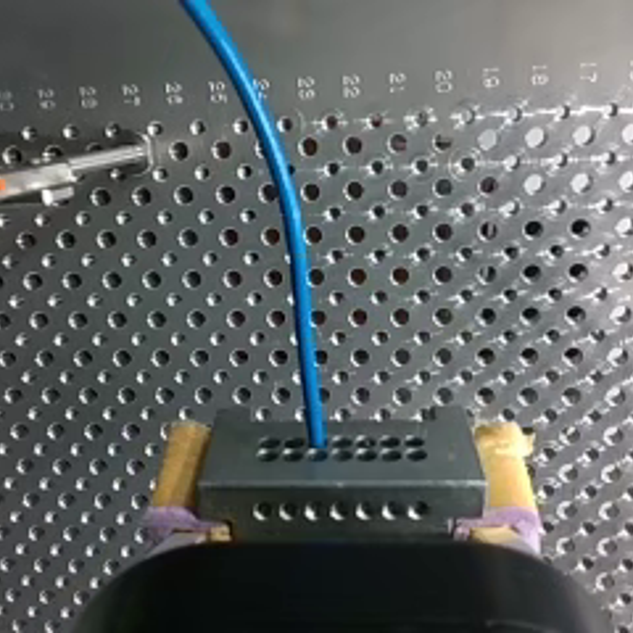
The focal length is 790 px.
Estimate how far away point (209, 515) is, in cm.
11.2
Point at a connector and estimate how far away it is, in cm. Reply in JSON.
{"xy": [341, 473], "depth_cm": 11.1}
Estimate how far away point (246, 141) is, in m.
0.360
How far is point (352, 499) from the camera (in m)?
0.110
